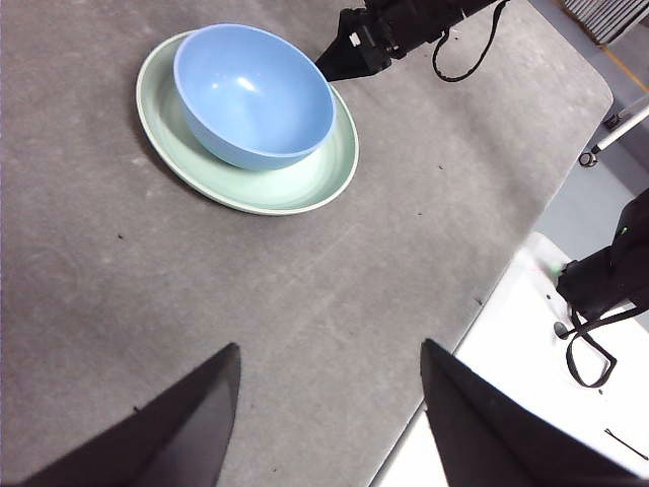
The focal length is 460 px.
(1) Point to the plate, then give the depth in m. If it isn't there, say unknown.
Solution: 305,189, 0.425 m
